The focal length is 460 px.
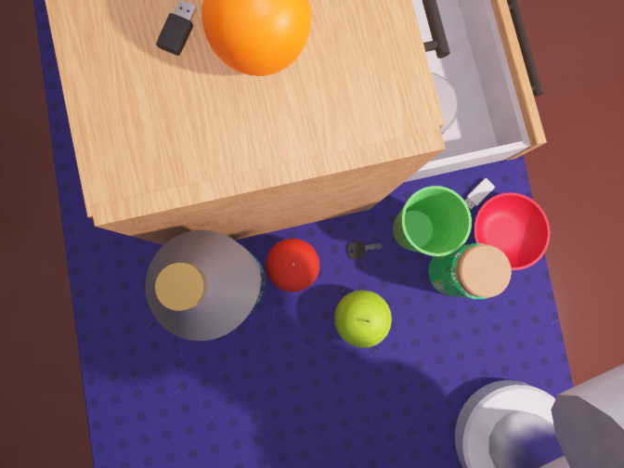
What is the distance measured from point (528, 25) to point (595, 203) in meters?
0.597

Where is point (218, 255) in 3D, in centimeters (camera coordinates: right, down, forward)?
(-6.9, 1.6, 34.2)

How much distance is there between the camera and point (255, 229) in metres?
0.547

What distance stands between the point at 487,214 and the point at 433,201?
10.0 cm

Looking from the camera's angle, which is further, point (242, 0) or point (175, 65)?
point (175, 65)

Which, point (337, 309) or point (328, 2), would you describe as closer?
point (328, 2)

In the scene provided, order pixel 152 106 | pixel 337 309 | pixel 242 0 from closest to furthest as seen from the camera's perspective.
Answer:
1. pixel 242 0
2. pixel 152 106
3. pixel 337 309

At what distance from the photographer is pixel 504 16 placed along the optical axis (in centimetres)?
56.0

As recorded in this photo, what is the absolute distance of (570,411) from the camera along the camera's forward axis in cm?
28.4

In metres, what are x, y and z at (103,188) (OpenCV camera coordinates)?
(-0.141, -0.031, 0.313)

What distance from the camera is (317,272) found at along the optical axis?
565 mm

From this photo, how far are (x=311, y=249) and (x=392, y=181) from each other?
17.3 cm

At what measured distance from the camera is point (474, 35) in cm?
61.7

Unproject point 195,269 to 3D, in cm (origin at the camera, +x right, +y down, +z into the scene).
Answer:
(-7.4, 2.3, 29.3)

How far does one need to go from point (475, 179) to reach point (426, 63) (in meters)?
0.316

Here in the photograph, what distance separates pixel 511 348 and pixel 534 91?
0.333m

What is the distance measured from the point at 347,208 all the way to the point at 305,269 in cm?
8.8

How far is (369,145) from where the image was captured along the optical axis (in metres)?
0.327

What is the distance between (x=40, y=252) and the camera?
4.328 ft

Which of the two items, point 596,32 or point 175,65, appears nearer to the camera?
point 175,65

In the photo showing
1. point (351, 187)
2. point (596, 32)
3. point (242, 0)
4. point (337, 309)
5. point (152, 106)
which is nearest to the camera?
point (242, 0)

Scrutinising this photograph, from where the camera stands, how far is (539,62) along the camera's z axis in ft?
4.806

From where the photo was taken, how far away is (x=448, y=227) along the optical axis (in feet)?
1.886
